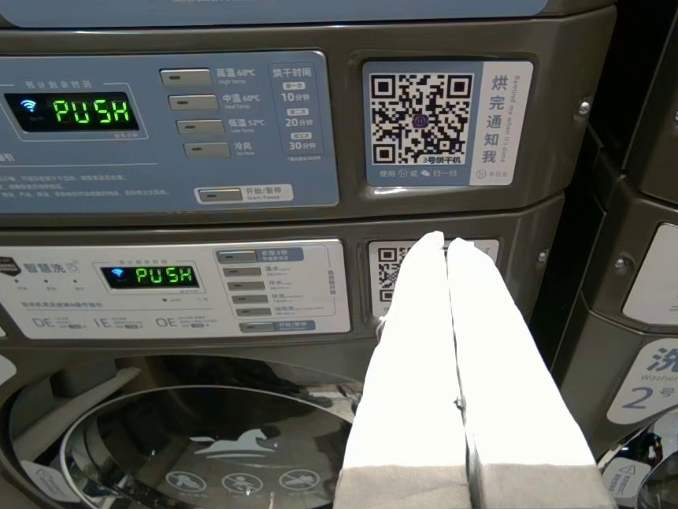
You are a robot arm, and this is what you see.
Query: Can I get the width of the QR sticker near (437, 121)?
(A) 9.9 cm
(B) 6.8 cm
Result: (A) 9.9 cm
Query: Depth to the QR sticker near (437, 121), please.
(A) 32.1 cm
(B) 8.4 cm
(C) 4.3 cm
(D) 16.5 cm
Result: (A) 32.1 cm
